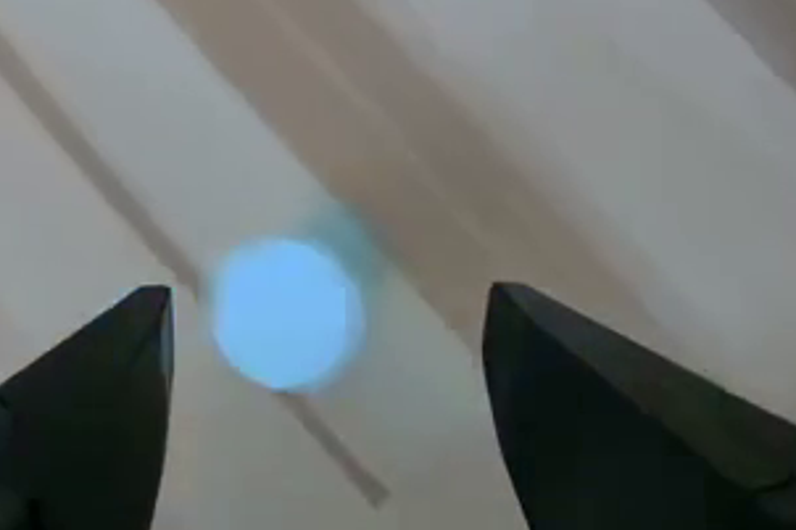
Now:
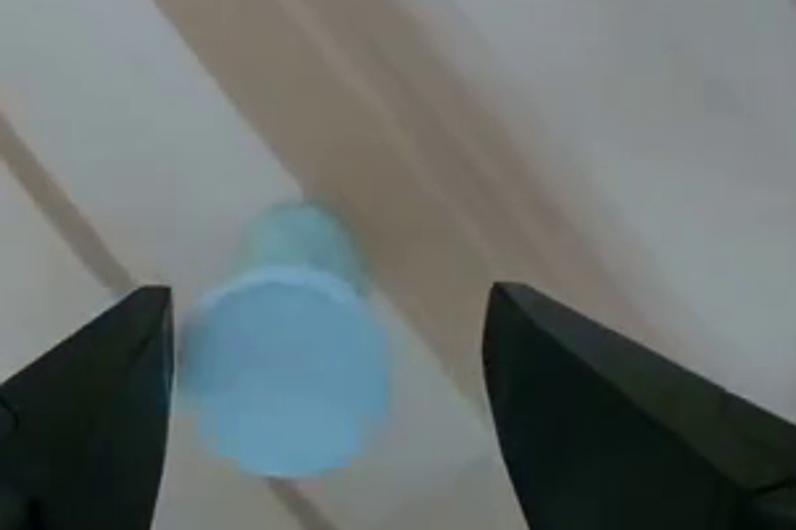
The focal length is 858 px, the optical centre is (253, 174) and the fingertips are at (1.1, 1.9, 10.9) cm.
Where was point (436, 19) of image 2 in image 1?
[429, 54]
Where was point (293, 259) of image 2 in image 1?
[322, 247]
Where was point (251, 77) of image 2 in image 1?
[285, 107]
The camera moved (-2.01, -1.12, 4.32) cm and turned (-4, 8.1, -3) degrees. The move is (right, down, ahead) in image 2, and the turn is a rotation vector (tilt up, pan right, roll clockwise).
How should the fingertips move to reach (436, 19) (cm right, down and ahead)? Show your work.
Match in image 1: (429, 54)
Lens distortion: small
Without the rotation = (429, 54) rotated by (4, -8.1, 3) degrees = (314, 1)
Shift in x = 314 - 436 = -122 px
Pixels from centre = 314 - 253 = 61 px
Depth = (focal length × move right - pixels from centre × move ahead) / shift = (858 × (-2.01) - 61 × 4.32) / (-122) = (-1724.58 - 263.52) / (-122) = -1988.1 / (-122) = 16.3 cm
Right of the camera = (x - centre x) × depth / focal length = (436 - 253) × 16.3 / 858 = 3.5 cm
Down from the camera = (y - centre y) × depth / focal length = (19 - 174) × 16.3 / 858 = -2.9 cm
From the fingertips = (right, down, depth) - fingertips = (3.5, -2.9, 16.3) - (1.1, 1.9, 10.9) = (2.4, -4.8, 5.4) cm
Between the fingers? no
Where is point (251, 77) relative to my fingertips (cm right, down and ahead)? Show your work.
Match in image 1: (285, 107)
Lens distortion: small
Without the rotation = (285, 107) rotated by (4, -8.1, 3) degrees = (168, 44)
Shift in x = 168 - 251 = -83 px
Pixels from centre = 168 - 253 = -85 px
Depth = (focal length × move right - pixels from centre × move ahead) / shift = (858 × (-2.01) - (-85) × 4.32) / (-83) = (-1724.58 - (-367.2)) / (-83) = -1357.38 / (-83) = 16.4 cm
Right of the camera = (x - centre x) × depth / focal length = (251 - 253) × 16.4 / 858 = 0.0 cm
Down from the camera = (y - centre y) × depth / focal length = (77 - 174) × 16.4 / 858 = -1.9 cm
From the fingertips = (right, down, depth) - fingertips = (0.0, -1.9, 16.4) - (1.1, 1.9, 10.9) = (-1.1, -3.8, 5.5) cm
Between the fingers? no
